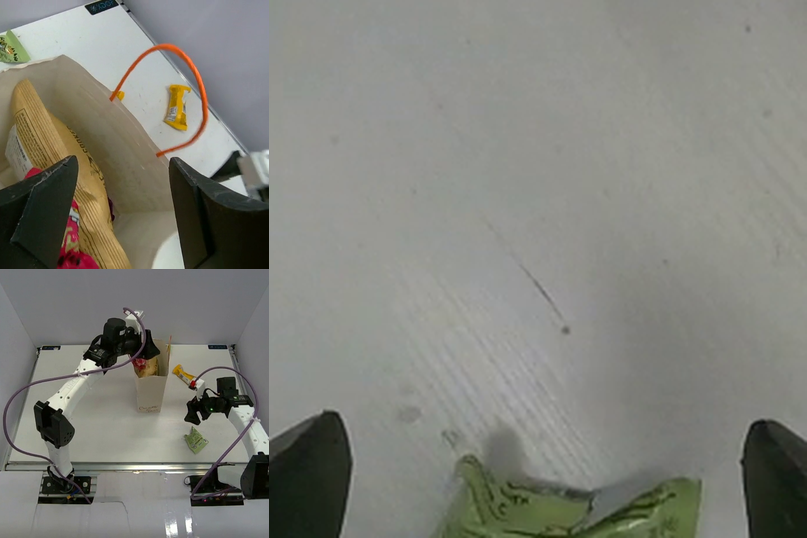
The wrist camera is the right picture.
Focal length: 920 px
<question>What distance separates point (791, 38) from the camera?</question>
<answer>About 25.4 cm.</answer>
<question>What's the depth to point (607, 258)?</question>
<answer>Somewhere near 26.5 cm.</answer>
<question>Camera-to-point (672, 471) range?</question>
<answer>26.1 cm, roughly.</answer>
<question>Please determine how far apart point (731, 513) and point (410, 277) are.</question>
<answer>My estimate is 11.7 cm.</answer>
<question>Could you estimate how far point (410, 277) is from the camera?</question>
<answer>Its depth is about 27.8 cm.</answer>
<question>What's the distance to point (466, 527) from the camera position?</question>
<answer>I'd estimate 24.9 cm.</answer>
